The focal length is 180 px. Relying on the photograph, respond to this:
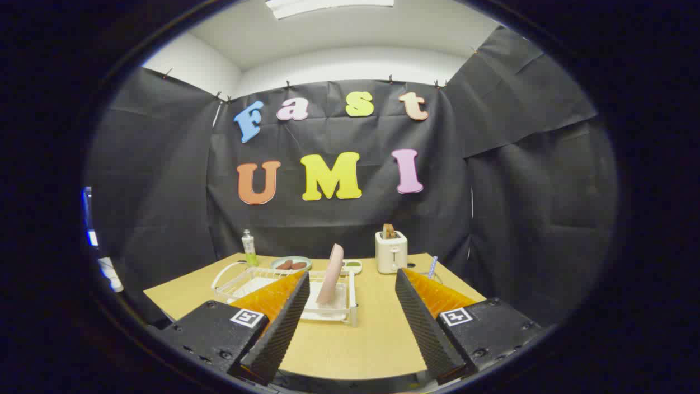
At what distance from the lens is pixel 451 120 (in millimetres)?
1039

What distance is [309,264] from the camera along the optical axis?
757 millimetres

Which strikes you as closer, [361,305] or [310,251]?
[361,305]

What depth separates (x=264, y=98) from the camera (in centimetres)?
106.0

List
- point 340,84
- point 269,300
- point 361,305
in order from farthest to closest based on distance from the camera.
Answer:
1. point 340,84
2. point 361,305
3. point 269,300

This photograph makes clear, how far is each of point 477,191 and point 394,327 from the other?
1.00m

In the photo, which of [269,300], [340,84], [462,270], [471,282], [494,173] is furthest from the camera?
[340,84]

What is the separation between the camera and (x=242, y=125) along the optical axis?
3.397 ft

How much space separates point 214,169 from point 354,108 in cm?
108.2

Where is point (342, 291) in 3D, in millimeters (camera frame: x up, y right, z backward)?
(-356, -26, -518)

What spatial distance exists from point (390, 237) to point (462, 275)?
74.6cm

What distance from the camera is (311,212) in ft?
3.34

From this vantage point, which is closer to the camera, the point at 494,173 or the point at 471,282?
the point at 494,173

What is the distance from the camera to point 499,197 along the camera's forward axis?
70.6cm

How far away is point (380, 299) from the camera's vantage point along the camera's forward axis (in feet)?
1.52

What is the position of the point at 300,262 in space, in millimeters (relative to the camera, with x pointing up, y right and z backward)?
(-369, -246, -818)

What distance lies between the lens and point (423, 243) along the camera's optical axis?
39.39 inches

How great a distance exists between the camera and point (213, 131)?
3.214 feet

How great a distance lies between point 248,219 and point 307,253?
1.453 ft

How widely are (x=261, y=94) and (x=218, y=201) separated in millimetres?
982

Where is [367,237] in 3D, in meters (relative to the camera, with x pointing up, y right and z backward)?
(-0.261, 0.098, -1.005)

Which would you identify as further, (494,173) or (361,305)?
(494,173)

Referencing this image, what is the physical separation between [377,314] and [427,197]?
0.84 m
